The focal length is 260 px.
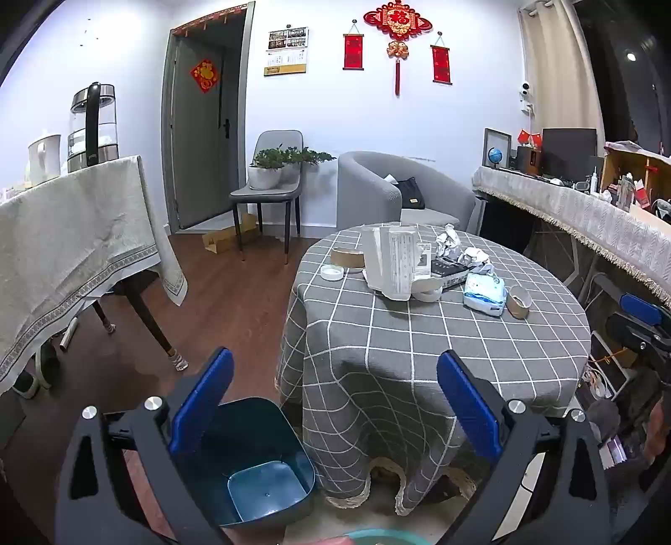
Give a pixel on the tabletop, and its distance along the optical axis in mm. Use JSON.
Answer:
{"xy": [420, 336], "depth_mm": 241}

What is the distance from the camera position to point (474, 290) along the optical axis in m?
0.29

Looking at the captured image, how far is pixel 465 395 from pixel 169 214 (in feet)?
8.48

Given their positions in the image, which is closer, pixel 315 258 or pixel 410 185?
pixel 315 258

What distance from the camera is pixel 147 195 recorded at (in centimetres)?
49.8

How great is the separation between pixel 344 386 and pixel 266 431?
1.135ft

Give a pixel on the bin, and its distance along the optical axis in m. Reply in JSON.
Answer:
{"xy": [252, 456], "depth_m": 0.503}

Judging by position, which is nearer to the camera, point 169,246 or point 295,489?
point 295,489

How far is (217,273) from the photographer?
1.43 metres

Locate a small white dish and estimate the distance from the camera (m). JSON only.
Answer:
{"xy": [331, 272], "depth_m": 0.348}

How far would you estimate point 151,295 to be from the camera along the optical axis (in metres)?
1.17

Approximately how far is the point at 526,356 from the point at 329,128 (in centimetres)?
178.2

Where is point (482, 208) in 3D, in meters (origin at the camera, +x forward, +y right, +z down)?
(1.453, 0.984, -0.457)

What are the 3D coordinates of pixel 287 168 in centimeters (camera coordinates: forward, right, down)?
(158.8, -30.7, -72.8)

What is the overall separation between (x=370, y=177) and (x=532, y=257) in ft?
4.37

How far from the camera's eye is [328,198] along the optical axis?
1.82 meters

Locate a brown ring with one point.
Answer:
[347, 257]

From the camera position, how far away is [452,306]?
28.8 cm

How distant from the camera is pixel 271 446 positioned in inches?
19.63

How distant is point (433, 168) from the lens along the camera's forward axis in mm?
1612

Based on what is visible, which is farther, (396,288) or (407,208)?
(407,208)
